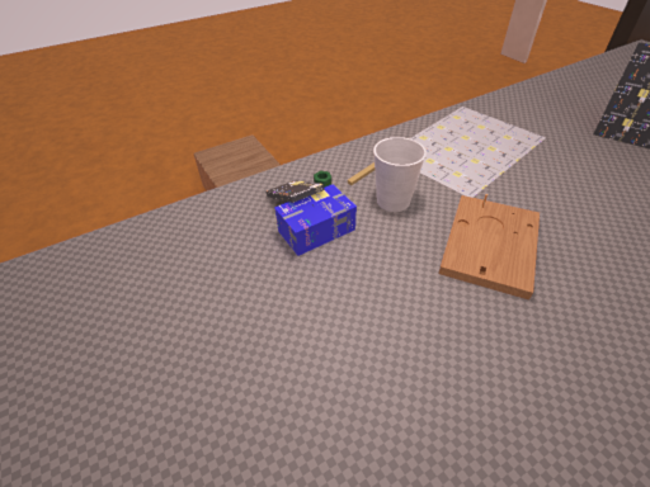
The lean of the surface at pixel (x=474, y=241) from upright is 90°.
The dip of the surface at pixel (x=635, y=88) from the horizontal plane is 77°.
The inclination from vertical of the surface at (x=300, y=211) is 90°.
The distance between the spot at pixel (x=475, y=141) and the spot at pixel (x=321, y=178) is 0.358 m.
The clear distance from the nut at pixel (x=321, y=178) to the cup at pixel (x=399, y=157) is 0.092 m.
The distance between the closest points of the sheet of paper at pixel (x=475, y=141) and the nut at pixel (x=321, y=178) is 0.142 m.
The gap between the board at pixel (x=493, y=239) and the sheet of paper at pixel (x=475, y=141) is 0.019 m.
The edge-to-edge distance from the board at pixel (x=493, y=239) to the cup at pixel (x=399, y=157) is 0.080 m.
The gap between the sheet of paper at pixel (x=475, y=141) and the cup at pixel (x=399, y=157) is 0.076 m.
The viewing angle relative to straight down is 45°.
